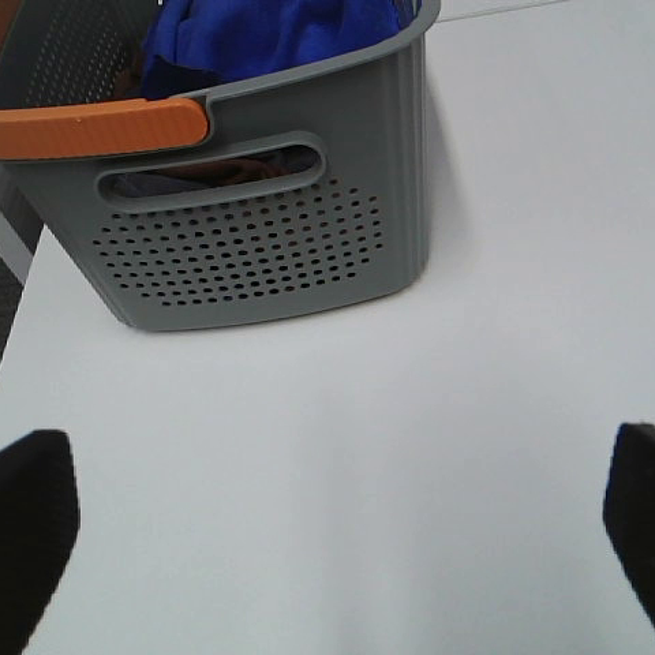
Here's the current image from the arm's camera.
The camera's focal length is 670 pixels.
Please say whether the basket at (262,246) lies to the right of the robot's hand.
no
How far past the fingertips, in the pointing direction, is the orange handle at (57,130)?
8.9 inches
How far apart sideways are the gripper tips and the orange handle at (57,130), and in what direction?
5.1 inches to the left
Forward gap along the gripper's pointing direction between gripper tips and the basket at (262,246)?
11.3 inches
